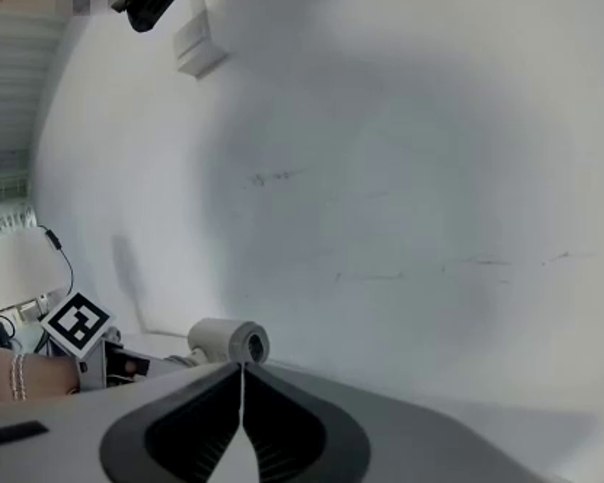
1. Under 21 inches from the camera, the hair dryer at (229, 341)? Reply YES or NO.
YES
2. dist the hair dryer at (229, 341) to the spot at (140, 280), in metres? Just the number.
0.472
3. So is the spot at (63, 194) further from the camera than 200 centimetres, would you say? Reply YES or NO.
NO
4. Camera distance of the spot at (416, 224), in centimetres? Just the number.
25.1
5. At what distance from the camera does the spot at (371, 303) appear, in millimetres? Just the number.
287
